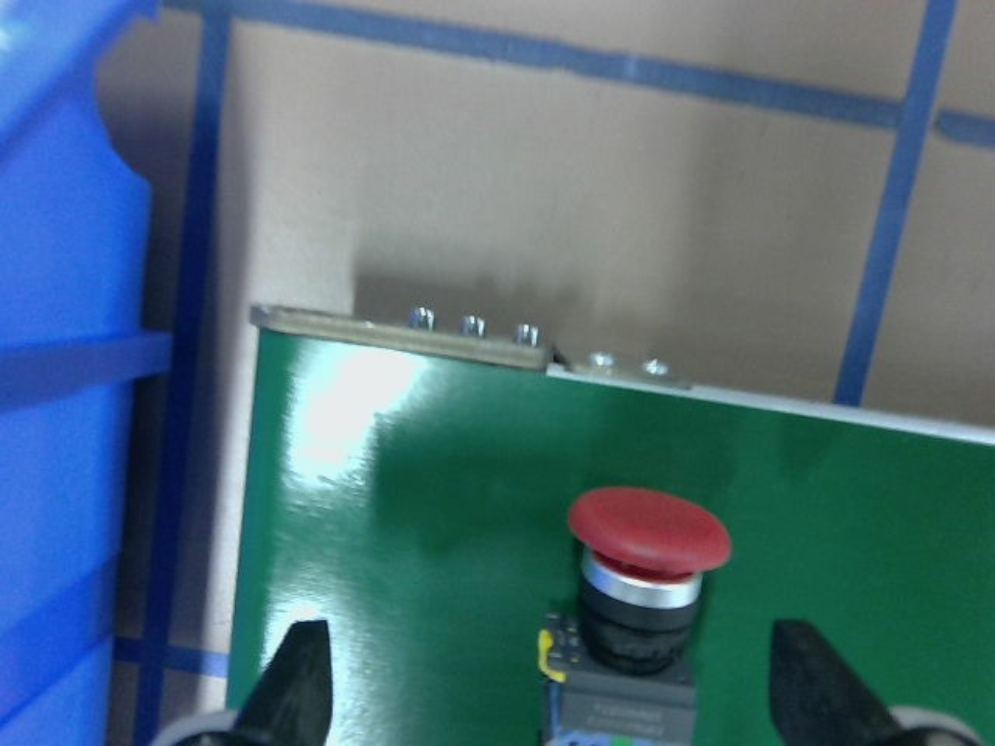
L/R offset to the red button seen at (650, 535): 2.5 cm right
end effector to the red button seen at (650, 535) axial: 2.4 cm
